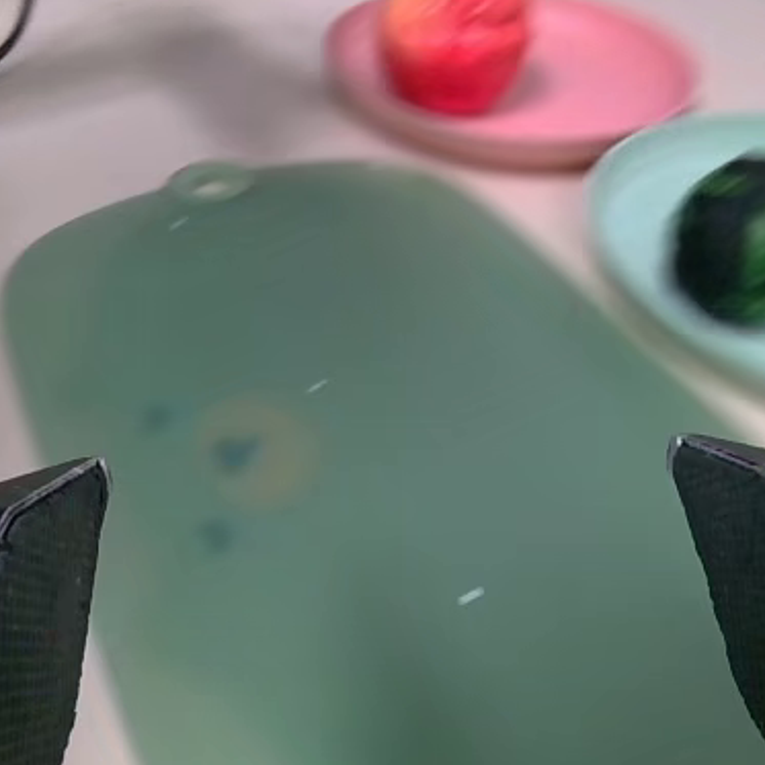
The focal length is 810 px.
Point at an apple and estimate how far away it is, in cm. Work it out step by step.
Position in the image: (454, 27)
Opposite edges: (382, 25), (530, 33)
Span in the image = √((530 − 382)² + (33 − 25)²) = 148 px
Physical span ≈ 7.6 cm
Depth = focal length × physical span ÷ span in the image = 810 × 7.6 ÷ 148 = 41.6 cm
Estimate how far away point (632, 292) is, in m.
0.318
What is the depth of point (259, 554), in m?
0.241
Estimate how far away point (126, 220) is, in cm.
35.4
